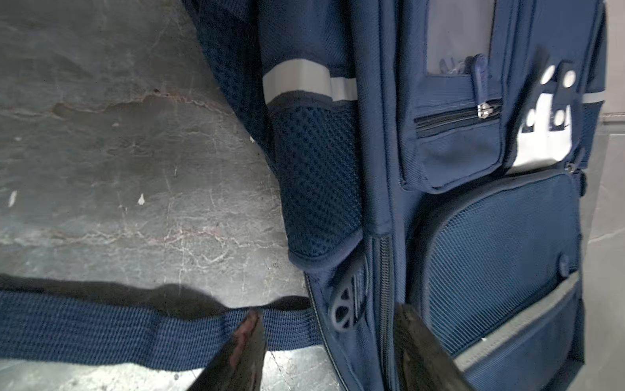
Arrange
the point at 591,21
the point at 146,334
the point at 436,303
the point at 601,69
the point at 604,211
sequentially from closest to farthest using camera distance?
1. the point at 146,334
2. the point at 436,303
3. the point at 591,21
4. the point at 601,69
5. the point at 604,211

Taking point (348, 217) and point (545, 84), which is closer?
point (348, 217)

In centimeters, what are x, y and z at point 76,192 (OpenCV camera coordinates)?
(-9.7, -0.2, 11.7)

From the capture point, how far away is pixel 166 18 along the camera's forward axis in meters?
0.120

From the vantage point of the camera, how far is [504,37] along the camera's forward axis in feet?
0.527

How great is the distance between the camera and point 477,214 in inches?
6.64

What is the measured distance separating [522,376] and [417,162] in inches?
8.22

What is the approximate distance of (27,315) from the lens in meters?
0.116

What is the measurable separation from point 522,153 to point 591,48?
150 millimetres

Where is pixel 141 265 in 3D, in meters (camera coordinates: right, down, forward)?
(-0.079, 0.030, 0.133)

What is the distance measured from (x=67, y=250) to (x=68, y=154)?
0.123 feet

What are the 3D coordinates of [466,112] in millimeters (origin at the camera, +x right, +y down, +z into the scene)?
(94, -47, 153)

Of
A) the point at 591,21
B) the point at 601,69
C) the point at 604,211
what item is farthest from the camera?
the point at 604,211

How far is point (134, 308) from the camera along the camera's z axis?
0.134 meters

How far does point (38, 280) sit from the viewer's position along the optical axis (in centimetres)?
11.7

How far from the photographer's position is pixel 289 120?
0.322 feet

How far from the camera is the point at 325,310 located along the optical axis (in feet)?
0.424

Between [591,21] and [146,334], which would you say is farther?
[591,21]

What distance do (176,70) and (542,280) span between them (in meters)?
0.313

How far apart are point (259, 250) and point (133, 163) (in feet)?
0.245

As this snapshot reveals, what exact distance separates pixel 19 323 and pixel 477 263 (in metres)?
0.235

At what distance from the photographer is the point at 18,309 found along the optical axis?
4.51 inches

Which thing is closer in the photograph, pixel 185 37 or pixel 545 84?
pixel 185 37
